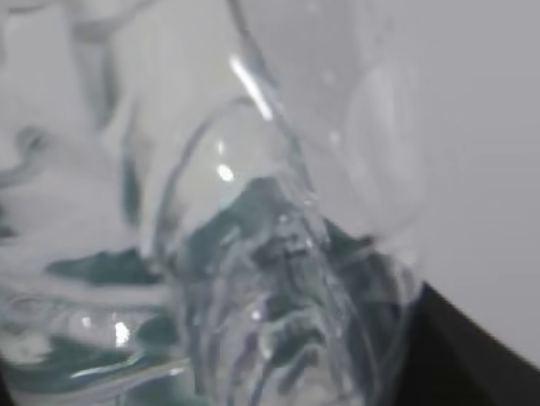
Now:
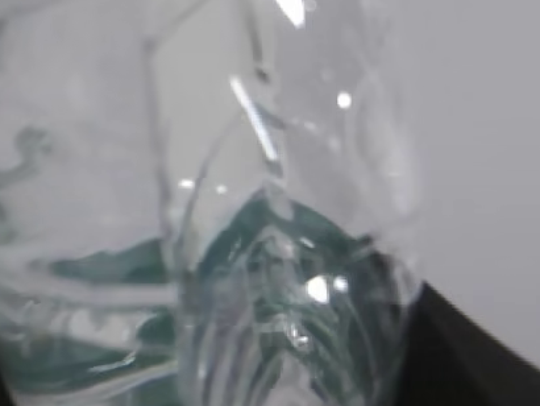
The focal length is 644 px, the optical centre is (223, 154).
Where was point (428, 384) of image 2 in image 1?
on the gripper
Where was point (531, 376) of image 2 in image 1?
on the gripper
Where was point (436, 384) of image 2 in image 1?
on the gripper
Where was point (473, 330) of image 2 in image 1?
on the gripper
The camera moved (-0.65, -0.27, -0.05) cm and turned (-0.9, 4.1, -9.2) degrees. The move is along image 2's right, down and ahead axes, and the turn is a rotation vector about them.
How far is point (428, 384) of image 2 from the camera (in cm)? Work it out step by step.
In image 1: it moves with the camera, so can't triangulate
Depth ≈ 8.8 cm
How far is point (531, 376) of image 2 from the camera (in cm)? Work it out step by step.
In image 1: it moves with the camera, so can't triangulate
Depth ≈ 7.9 cm
